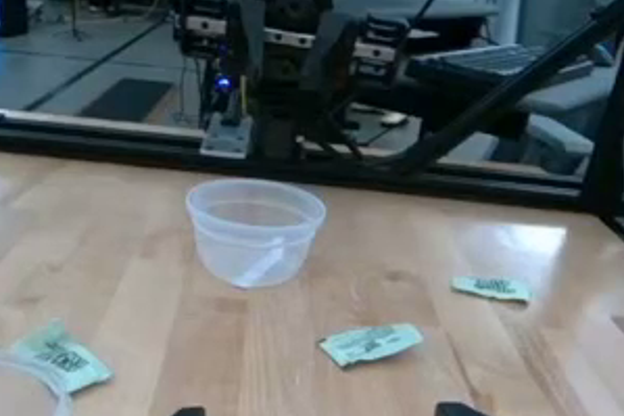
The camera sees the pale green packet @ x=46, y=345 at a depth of 0.417 m.
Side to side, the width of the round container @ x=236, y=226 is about 0.089 m.
